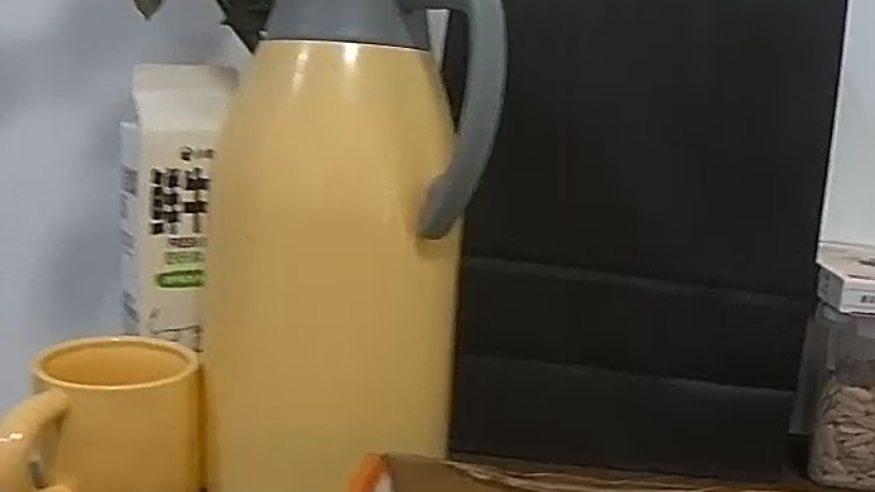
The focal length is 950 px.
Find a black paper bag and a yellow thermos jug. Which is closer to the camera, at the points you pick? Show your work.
Black paper bag: pixel (638, 274), depth ~ 59.7 cm
Yellow thermos jug: pixel (344, 170), depth ~ 43.8 cm
Depths: 43.8 < 59.7
Answer: yellow thermos jug
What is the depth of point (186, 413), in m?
0.46
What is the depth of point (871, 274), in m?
0.57
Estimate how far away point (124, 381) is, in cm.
49.5
